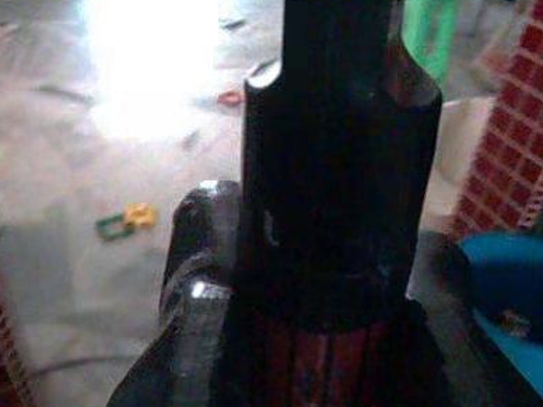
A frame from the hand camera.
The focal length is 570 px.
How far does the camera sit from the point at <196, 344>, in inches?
2.6 inches
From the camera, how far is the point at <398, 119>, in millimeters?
63 millimeters
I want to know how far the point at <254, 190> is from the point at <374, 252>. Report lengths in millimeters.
16 millimeters
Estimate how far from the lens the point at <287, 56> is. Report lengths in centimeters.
6.4 centimeters
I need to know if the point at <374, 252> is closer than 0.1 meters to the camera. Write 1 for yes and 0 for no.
1
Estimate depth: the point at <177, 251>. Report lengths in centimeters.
9.9 centimeters
